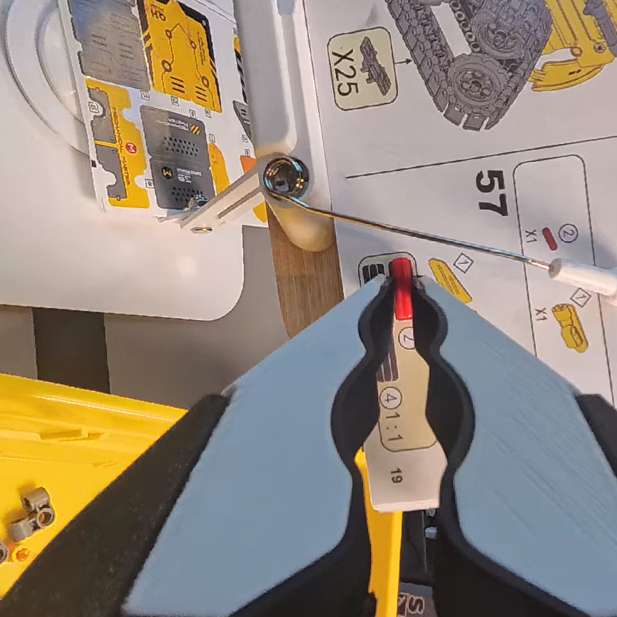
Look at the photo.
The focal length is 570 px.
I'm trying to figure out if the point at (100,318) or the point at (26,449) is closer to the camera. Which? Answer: the point at (26,449)
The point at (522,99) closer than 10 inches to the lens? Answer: yep
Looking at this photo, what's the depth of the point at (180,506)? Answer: 3 inches
